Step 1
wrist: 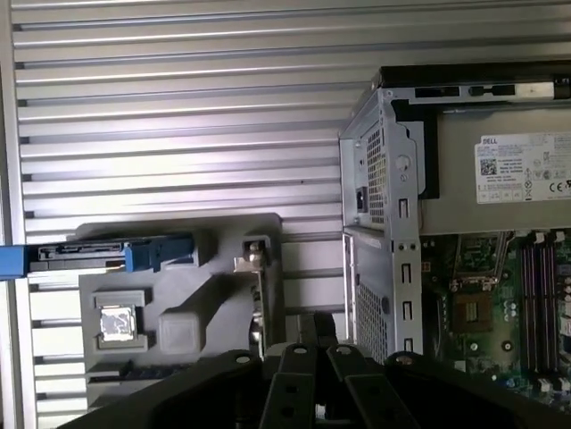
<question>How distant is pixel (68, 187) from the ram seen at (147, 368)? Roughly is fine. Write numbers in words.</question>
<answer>two hundred twelve millimetres</answer>
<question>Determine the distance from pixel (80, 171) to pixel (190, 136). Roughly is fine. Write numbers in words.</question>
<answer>one hundred twenty-six millimetres</answer>
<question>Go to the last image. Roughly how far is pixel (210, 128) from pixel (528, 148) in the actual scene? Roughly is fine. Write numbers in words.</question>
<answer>two hundred eighty-six millimetres</answer>
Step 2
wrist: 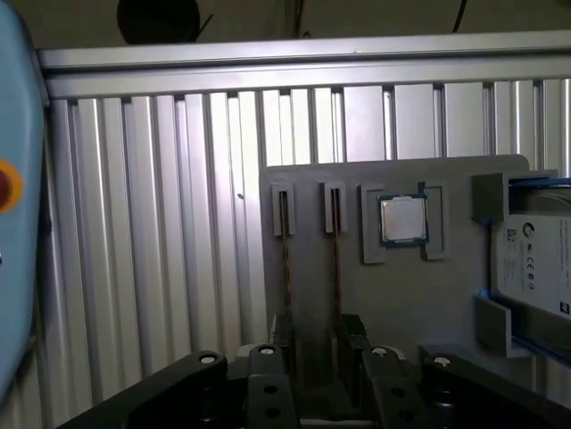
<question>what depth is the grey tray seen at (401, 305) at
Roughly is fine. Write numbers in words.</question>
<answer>two hundred seventy millimetres</answer>
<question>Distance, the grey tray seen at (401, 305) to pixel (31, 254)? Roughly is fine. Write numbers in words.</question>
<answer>two hundred seventy millimetres</answer>
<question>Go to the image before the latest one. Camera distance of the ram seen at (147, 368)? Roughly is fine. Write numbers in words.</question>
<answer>three hundred seventy-two millimetres</answer>
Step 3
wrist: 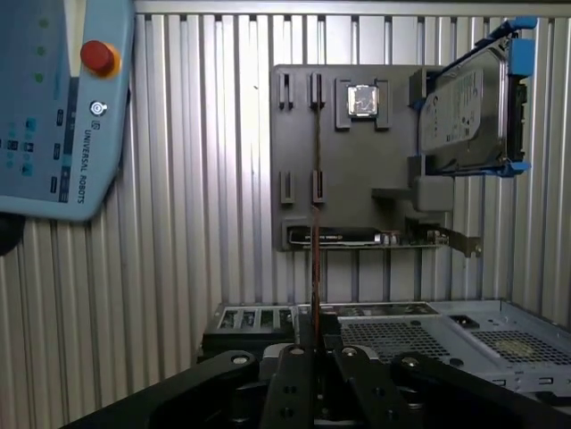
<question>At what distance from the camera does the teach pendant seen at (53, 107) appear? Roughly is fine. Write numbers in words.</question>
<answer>three hundred seventy-four millimetres</answer>
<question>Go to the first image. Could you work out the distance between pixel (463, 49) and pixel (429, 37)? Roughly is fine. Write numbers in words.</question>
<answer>thirty-eight millimetres</answer>
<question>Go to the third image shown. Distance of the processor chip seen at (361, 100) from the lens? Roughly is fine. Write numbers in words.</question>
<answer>three hundred ninety-six millimetres</answer>
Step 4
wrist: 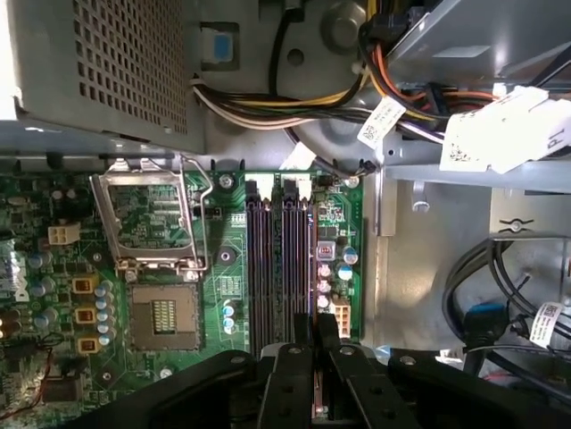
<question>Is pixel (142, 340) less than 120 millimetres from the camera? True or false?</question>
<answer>false</answer>
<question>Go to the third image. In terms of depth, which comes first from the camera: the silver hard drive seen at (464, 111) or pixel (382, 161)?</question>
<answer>the silver hard drive seen at (464, 111)</answer>
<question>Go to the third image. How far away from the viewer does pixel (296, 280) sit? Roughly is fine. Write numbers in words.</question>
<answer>four hundred twenty-eight millimetres</answer>
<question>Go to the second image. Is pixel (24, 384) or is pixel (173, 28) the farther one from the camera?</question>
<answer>pixel (173, 28)</answer>
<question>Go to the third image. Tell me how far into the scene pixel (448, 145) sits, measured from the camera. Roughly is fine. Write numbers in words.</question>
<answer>three hundred forty-five millimetres</answer>
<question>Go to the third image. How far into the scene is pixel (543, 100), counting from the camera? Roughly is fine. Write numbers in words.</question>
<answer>four hundred twenty-six millimetres</answer>
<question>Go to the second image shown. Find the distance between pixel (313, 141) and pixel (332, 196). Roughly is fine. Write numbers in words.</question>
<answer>fifty millimetres</answer>
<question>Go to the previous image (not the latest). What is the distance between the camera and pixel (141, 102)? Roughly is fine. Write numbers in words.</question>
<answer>four hundred four millimetres</answer>
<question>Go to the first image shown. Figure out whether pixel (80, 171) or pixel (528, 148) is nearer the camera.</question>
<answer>pixel (528, 148)</answer>
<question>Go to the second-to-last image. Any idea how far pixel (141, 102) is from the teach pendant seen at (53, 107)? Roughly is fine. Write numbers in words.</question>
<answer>eighty-nine millimetres</answer>
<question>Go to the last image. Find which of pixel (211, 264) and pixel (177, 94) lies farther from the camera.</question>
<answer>pixel (211, 264)</answer>
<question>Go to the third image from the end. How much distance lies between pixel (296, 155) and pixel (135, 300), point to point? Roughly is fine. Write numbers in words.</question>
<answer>one hundred sixty-seven millimetres</answer>
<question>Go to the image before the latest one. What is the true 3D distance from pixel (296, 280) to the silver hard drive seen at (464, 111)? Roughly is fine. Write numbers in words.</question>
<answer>two hundred fifty-three millimetres</answer>
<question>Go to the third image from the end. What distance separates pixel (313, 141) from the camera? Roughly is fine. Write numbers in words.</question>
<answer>two hundred seventy millimetres</answer>
